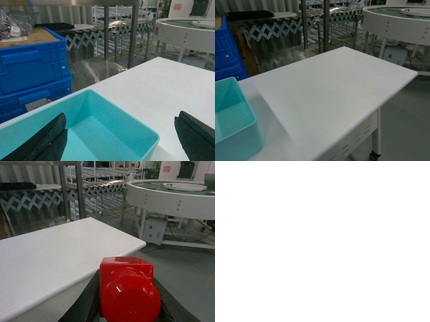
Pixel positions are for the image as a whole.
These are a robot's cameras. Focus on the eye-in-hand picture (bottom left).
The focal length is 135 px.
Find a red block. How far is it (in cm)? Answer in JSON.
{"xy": [126, 278], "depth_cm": 6.5}
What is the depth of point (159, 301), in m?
0.064
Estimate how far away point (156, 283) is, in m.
0.077
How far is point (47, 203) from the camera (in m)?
1.670
